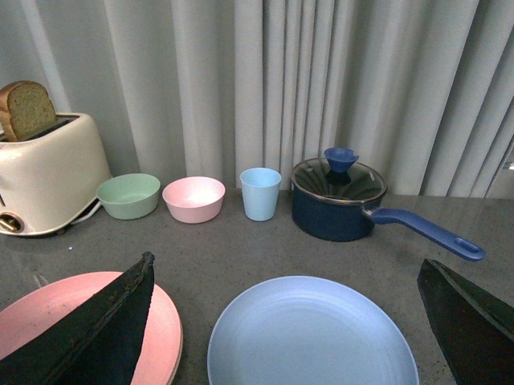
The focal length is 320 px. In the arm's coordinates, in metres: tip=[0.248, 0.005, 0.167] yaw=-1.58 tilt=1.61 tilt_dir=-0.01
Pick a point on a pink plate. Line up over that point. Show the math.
Pink plate: pixel (173, 332)
Where the gripper would land: below the image
Error right in the image ≈ -0.110 m
Error up in the image ≈ 0.168 m
Image right, in the arm's axes = (cos(yaw), sin(yaw)) = (cos(-1.58), sin(-1.58)) = (-0.009, -1.000)
Image up, in the arm's axes = (-sin(yaw), cos(yaw)) = (1.000, -0.009)
Move = error right · image right + error up · image up = -0.110 · (-0.009, -1.000) + 0.168 · (1.000, -0.009) = (0.169, 0.108) m
Goal = tip + move = (0.248, 0.005) + (0.169, 0.108) = (0.417, 0.113) m
Length of the move = √(0.169² + 0.108²) = 0.201 m
Lined up to begin with (within 0.02 m)? 0.201 ≥ 0.02, so no
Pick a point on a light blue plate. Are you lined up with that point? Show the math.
Light blue plate: pixel (313, 338)
Where the gripper would land: below the image
Error right in the image ≈ 0.052 m
Error up in the image ≈ 0.182 m
Image right, in the arm's axes = (cos(yaw), sin(yaw)) = (cos(-1.58), sin(-1.58)) = (-0.009, -1.000)
Image up, in the arm's axes = (-sin(yaw), cos(yaw)) = (1.000, -0.009)
Move = error right · image right + error up · image up = 0.052 · (-0.009, -1.000) + 0.182 · (1.000, -0.009) = (0.182, -0.054) m
Goal = tip + move = (0.248, 0.005) + (0.182, -0.054) = (0.430, -0.049) m
Length of the move = √(0.182² + (-0.054)²) = 0.190 m
Lined up (within 0.02 m)? 0.190 ≥ 0.02, so no
